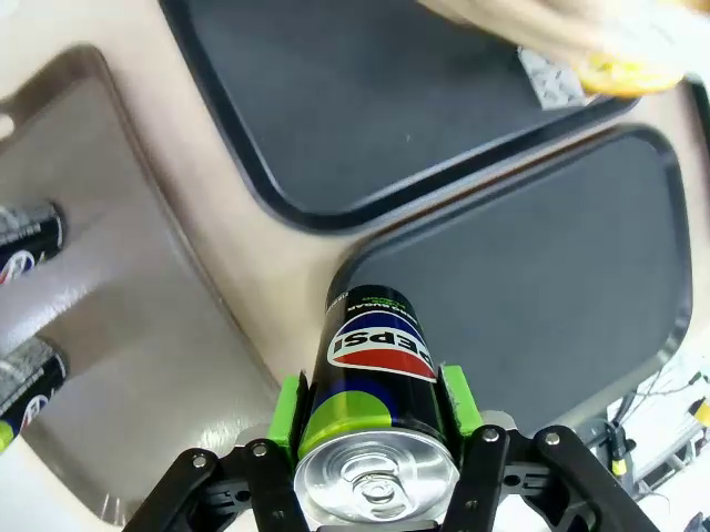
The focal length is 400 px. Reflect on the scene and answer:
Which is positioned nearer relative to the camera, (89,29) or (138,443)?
(89,29)

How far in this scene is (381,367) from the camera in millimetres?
123

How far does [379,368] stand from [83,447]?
1.192 ft

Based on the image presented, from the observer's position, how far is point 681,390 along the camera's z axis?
60.6cm

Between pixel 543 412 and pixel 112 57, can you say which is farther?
pixel 543 412

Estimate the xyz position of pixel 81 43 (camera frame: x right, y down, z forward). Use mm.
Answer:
(-204, -176, 199)

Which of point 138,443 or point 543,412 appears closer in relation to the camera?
point 138,443

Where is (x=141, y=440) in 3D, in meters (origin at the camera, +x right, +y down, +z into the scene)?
(-0.203, 0.141, 0.310)

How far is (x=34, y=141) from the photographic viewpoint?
214mm

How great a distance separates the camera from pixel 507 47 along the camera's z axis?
239mm

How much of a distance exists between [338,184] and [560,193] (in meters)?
0.17

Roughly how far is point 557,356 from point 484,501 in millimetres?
299

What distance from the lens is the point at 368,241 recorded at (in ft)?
0.91

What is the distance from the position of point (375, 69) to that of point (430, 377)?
0.669 feet

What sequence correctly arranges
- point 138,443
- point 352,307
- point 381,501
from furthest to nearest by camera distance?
1. point 138,443
2. point 352,307
3. point 381,501

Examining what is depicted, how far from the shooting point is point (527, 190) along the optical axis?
0.28 meters

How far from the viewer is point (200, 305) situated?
27.4cm

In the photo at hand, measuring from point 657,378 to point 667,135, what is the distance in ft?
1.63

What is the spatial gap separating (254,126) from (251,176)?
33 millimetres

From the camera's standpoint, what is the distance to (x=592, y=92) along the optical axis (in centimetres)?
20.5

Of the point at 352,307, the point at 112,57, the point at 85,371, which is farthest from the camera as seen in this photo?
the point at 85,371

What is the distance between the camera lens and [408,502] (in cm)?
10.2

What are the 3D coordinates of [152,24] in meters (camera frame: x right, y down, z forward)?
(-0.144, -0.179, 0.206)
